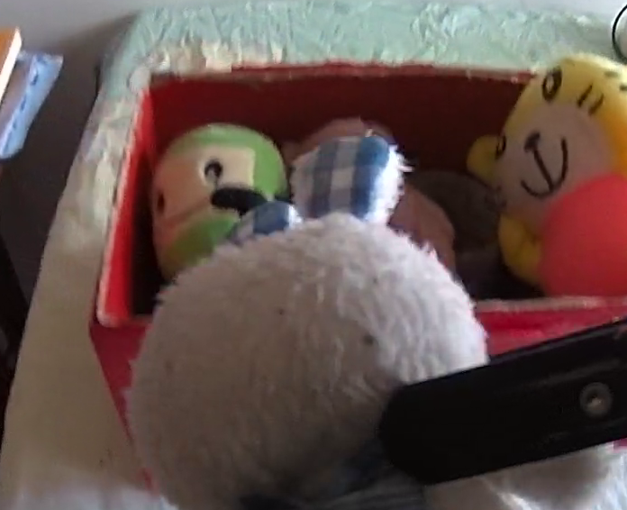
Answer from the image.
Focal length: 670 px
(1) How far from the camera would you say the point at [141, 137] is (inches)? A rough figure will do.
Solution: 14in
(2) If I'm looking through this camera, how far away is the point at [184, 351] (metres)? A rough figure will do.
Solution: 0.12m
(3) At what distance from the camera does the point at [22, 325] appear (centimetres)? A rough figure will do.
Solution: 81cm
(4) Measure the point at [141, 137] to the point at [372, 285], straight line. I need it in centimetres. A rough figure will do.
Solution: 26cm
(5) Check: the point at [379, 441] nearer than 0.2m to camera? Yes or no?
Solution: Yes
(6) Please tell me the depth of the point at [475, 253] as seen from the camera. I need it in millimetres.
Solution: 379mm
